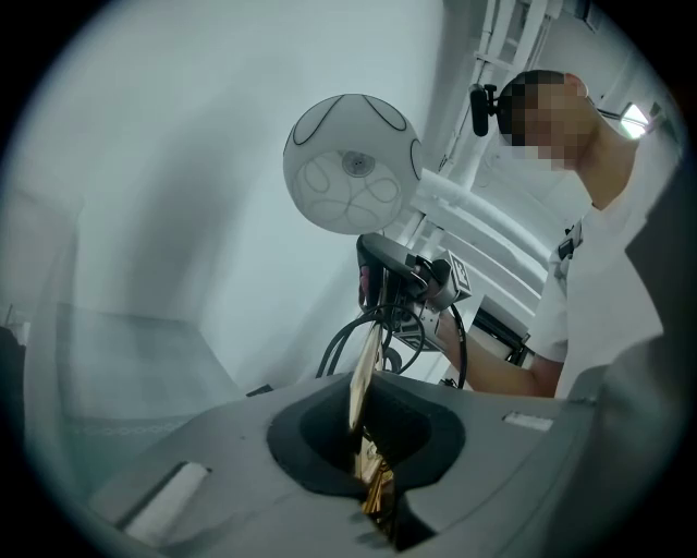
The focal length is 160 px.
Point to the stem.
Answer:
(358, 396)

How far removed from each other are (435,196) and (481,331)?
151.5 cm

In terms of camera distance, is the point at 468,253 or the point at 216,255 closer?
the point at 216,255

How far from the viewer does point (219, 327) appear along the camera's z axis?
0.554m

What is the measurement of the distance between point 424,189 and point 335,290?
99.6cm

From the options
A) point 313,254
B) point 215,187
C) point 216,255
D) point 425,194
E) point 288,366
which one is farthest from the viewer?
point 288,366

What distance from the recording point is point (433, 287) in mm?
212

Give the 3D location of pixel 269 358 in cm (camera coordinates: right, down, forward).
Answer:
(-57.9, 56.1, 105.1)

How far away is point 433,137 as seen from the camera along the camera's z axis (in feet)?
3.987

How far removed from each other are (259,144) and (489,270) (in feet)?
6.062

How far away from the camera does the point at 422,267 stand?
21.6 centimetres

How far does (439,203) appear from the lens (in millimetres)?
1085

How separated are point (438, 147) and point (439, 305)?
183.7 centimetres

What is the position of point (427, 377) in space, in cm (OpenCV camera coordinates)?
(63.0, 79.4, 115.2)

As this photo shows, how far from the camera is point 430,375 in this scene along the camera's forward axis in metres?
1.152

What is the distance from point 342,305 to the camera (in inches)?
50.76

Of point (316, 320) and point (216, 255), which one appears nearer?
point (216, 255)

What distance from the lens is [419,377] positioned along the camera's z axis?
1162 mm
